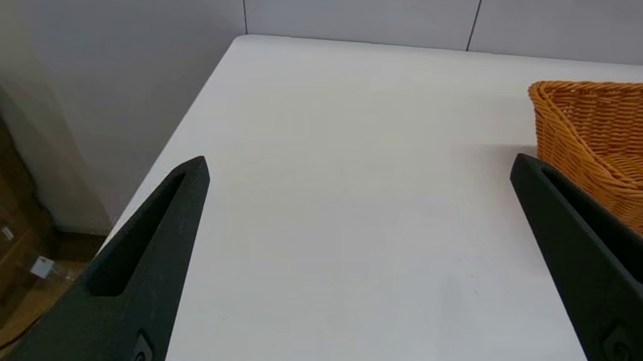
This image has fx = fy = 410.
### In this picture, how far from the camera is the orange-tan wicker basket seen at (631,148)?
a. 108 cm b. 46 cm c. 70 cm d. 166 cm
b

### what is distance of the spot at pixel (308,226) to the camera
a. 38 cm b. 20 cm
a

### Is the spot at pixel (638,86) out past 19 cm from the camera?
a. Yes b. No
a

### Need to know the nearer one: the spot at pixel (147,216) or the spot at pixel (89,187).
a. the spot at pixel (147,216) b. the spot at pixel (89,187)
a

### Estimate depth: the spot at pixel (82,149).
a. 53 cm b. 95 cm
b

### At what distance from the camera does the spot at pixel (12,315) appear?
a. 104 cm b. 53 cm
a

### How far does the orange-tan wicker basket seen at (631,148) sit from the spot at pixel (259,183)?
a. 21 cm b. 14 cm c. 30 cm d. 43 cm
d

